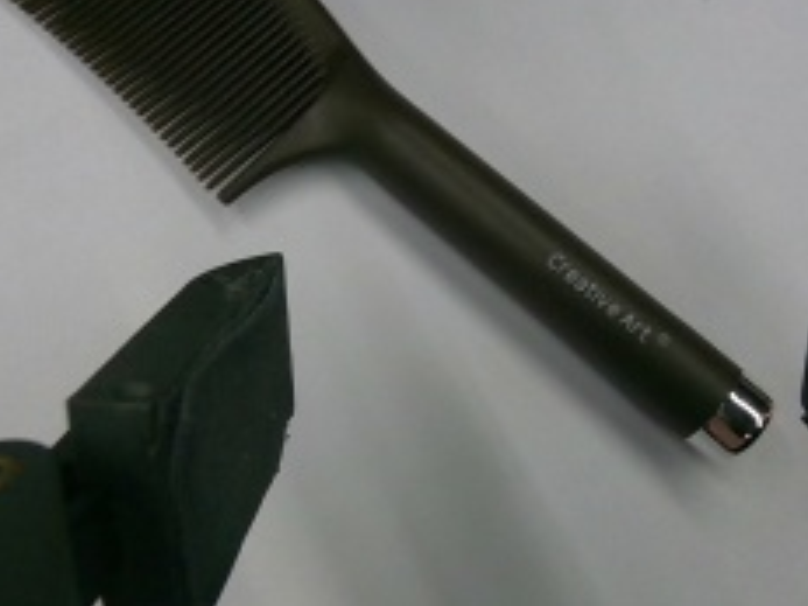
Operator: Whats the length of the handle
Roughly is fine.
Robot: Looks like 11 centimeters.
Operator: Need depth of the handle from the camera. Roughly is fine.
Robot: Roughly 15 centimeters.
